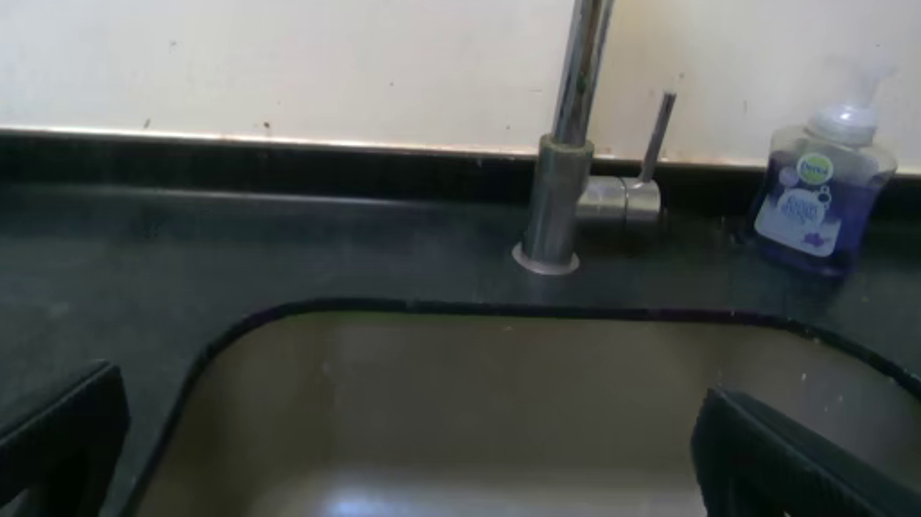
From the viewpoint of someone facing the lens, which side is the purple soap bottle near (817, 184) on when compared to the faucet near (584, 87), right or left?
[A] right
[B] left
B
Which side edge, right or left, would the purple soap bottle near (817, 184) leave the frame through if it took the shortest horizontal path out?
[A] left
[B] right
B
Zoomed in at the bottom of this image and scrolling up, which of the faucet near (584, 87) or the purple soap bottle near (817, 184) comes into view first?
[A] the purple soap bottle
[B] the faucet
A
